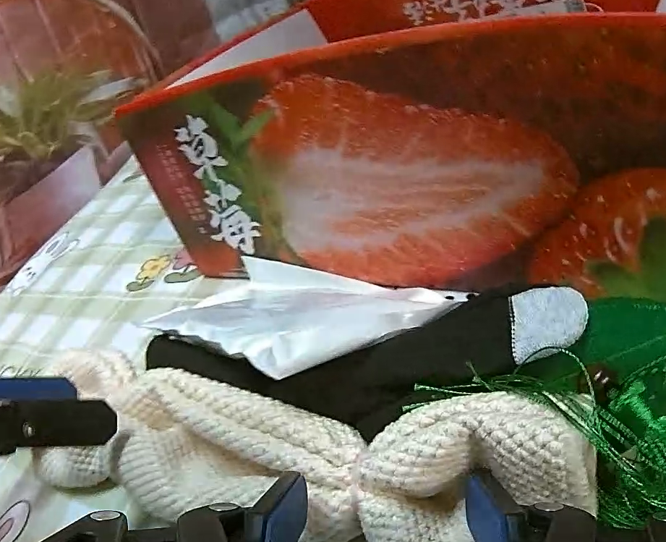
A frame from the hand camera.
how far the point at (x=556, y=1) from the point at (x=218, y=140)
Measure in inches. Round it.
10 inches
Which is nearer to us in this shot, the point at (x=578, y=423) or the point at (x=445, y=226)?
the point at (x=578, y=423)
is the point at (x=556, y=1) more distant from the lens than the point at (x=218, y=140)
yes
How far into the scene is the point at (x=351, y=221), counting from the camera? Measure in inches. Round it.
10 inches
